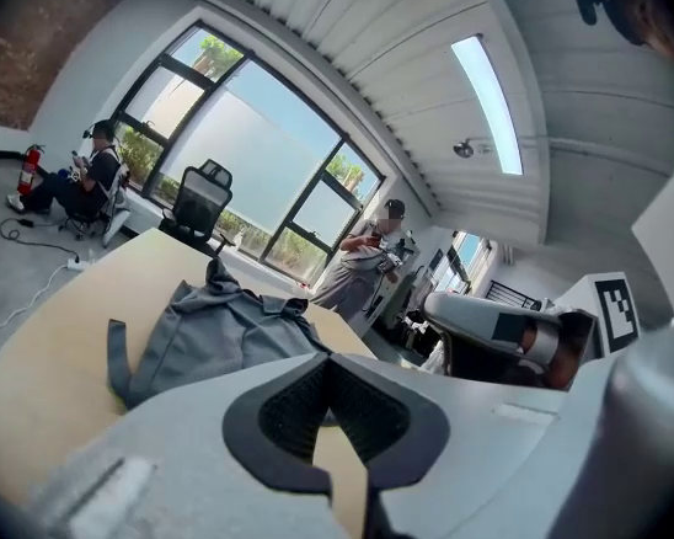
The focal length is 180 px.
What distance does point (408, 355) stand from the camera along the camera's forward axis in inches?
120.84

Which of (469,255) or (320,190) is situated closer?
(320,190)

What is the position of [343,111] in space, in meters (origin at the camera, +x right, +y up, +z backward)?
(0.106, 1.897, -1.818)

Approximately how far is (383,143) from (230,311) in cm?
262.7

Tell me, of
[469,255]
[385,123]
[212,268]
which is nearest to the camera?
[212,268]

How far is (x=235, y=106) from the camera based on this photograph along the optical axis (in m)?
1.52

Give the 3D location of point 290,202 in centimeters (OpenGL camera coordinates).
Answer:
(-59.4, 87.4, -227.5)

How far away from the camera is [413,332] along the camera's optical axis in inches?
137.75

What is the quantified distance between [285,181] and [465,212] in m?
2.83

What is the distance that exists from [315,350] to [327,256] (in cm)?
233.9

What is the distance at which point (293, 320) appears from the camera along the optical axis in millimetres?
572

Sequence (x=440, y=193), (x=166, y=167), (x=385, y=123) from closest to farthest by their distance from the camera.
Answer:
(x=166, y=167), (x=385, y=123), (x=440, y=193)

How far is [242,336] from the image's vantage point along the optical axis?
35.7cm

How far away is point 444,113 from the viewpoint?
1.38 meters

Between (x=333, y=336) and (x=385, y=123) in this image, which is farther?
(x=385, y=123)

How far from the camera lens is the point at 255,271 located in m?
2.07

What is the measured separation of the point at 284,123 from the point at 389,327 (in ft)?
11.33

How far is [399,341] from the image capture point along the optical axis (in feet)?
10.62

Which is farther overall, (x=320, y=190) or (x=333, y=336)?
(x=320, y=190)

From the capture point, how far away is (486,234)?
7.712ft

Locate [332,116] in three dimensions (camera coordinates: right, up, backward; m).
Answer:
(-0.031, 1.973, -1.974)

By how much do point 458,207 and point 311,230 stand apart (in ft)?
7.93

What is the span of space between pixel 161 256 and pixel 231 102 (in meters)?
2.27
